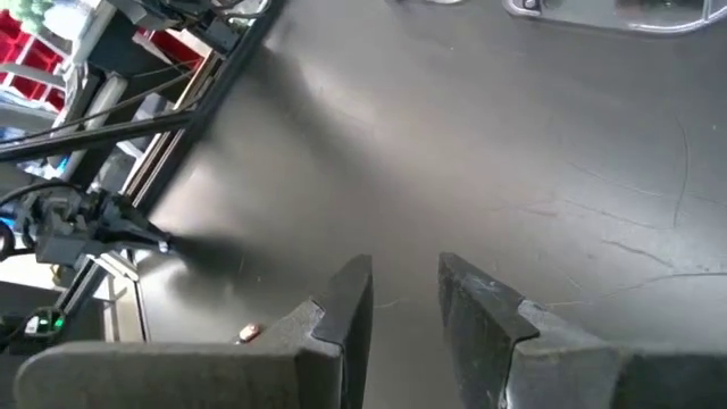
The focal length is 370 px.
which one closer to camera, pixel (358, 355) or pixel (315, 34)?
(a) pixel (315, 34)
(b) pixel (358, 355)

b

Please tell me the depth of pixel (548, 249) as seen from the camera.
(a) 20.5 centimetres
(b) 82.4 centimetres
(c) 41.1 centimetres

a

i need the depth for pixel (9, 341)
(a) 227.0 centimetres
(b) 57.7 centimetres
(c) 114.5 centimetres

b

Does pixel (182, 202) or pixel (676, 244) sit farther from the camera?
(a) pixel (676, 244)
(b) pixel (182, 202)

b

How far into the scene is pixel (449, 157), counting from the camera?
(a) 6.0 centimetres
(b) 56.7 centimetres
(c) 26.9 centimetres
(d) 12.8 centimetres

c

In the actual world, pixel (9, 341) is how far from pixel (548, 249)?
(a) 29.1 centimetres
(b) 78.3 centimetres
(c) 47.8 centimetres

b

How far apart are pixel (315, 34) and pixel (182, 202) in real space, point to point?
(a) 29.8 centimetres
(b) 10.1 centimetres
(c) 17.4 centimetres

a

